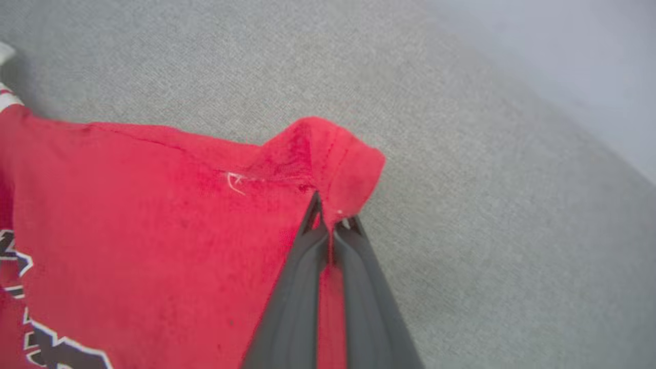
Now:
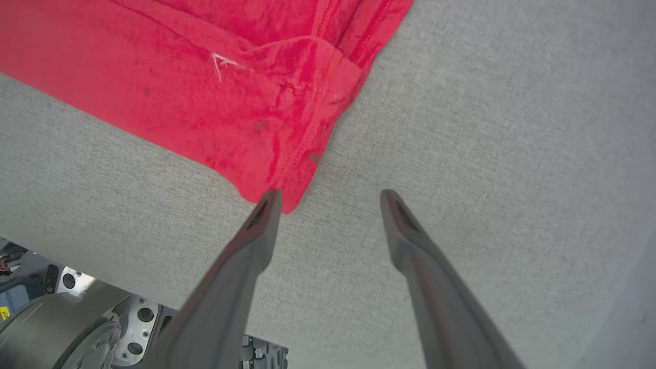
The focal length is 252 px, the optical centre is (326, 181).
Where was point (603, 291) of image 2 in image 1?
out of view
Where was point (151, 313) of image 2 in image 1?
out of view
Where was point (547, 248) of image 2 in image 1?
out of view
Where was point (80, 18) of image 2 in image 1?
[150, 253]
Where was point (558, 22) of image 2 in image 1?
[546, 342]
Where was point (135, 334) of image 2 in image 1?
out of view
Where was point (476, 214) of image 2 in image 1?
out of view
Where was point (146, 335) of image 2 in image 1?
out of view
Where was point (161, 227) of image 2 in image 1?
out of view
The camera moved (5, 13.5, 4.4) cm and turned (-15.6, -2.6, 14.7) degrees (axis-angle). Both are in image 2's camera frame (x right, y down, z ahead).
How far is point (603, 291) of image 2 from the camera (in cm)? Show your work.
In image 1: out of view, so can't triangulate
Depth ≈ 20.0 cm
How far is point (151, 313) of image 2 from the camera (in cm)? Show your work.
In image 1: out of view, so can't triangulate
Depth ≈ 42.8 cm
